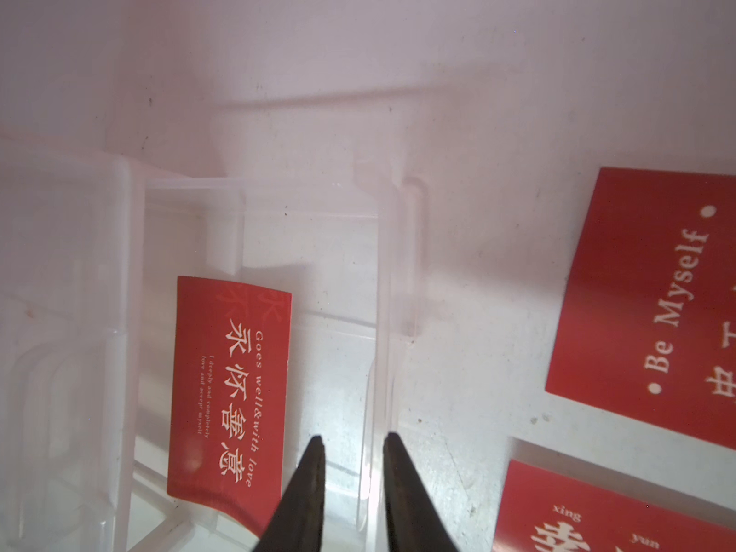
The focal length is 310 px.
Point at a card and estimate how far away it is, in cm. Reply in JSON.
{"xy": [232, 319], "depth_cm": 19.2}
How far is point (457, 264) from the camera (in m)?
0.154
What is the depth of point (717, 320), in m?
0.119
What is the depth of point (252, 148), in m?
0.199
